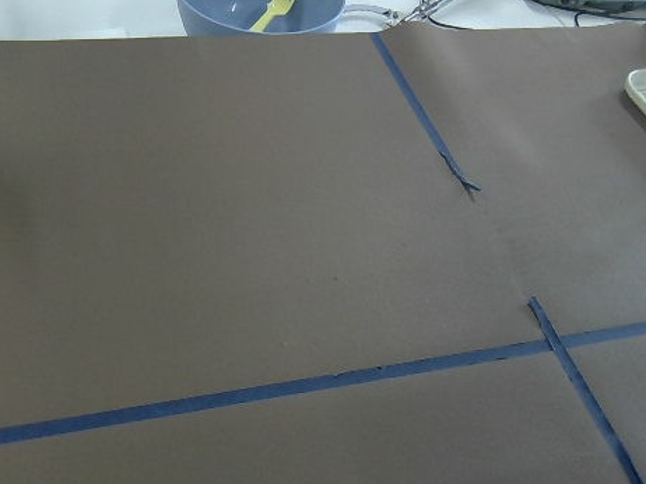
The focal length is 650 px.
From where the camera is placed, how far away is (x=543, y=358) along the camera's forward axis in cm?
46.4

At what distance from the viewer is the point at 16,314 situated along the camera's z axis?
1.324 feet

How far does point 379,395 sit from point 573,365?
0.485 feet

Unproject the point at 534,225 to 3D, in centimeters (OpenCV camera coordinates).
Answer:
(17.5, -1.3, 55.3)

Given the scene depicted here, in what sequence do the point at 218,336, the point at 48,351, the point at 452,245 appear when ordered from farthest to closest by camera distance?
1. the point at 452,245
2. the point at 218,336
3. the point at 48,351

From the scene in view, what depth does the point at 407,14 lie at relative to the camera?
37.02 inches

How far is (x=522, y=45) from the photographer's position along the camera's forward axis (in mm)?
739

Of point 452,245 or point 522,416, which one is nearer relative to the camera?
point 522,416

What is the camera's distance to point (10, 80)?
545 mm

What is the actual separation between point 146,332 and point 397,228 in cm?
21.4

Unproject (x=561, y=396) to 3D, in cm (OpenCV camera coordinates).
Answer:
(16.0, 10.5, 44.6)

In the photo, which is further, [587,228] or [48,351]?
[587,228]

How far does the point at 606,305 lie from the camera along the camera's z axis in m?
0.509

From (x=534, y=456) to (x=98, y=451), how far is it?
0.266 meters

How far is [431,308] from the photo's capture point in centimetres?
47.3

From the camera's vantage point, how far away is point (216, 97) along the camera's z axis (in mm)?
582

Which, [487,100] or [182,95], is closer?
[182,95]

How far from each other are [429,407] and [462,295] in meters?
0.100

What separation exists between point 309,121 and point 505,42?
11.14 inches

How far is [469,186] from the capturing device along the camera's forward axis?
1.862 ft

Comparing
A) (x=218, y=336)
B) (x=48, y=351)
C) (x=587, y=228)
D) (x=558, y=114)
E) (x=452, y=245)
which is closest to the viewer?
(x=48, y=351)

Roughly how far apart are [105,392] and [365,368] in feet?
0.545

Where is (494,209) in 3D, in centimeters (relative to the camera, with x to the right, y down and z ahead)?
(14.3, -2.7, 55.6)
